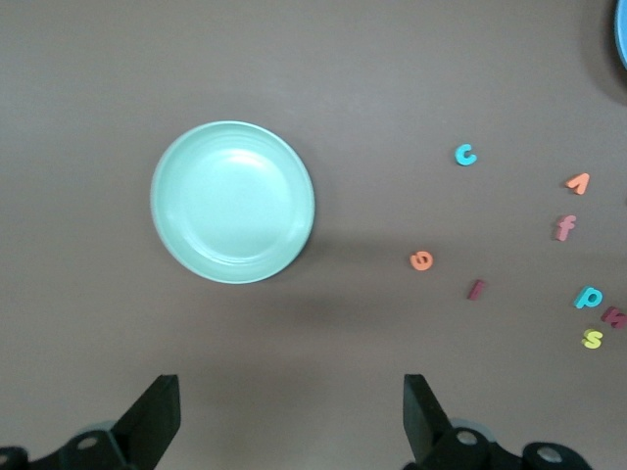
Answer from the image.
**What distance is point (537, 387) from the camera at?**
Approximately 0.515 m

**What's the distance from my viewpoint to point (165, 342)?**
Approximately 0.521 m

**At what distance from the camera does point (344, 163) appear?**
Approximately 0.471 m

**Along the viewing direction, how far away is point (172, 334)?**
Approximately 0.519 m

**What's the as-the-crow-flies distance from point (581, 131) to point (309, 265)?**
Approximately 0.370 m

